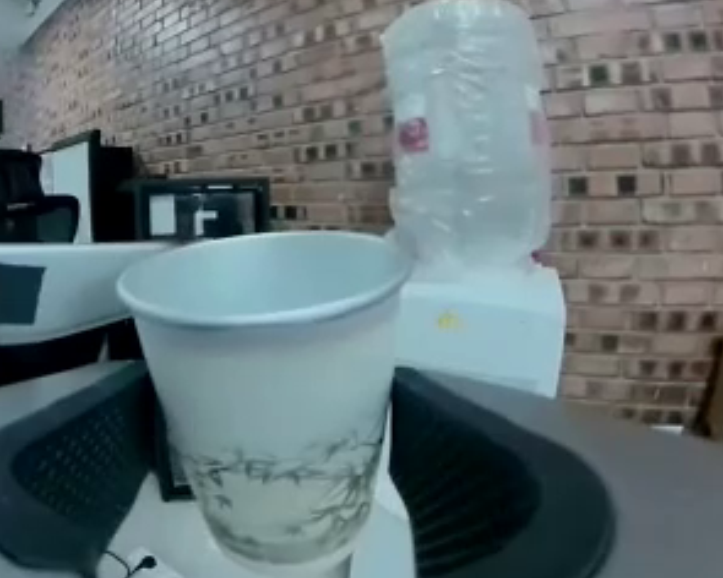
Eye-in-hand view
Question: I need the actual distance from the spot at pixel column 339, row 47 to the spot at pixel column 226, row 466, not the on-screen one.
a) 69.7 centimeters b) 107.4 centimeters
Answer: b) 107.4 centimeters

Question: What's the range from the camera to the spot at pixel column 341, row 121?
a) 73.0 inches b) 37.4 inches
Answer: b) 37.4 inches

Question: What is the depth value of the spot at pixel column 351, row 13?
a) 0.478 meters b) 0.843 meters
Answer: b) 0.843 meters

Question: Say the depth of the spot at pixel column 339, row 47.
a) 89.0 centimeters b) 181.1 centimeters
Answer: a) 89.0 centimeters

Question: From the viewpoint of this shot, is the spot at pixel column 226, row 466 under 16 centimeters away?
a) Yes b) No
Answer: a) Yes

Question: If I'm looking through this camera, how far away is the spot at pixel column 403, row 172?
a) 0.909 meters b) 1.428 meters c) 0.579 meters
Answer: c) 0.579 meters

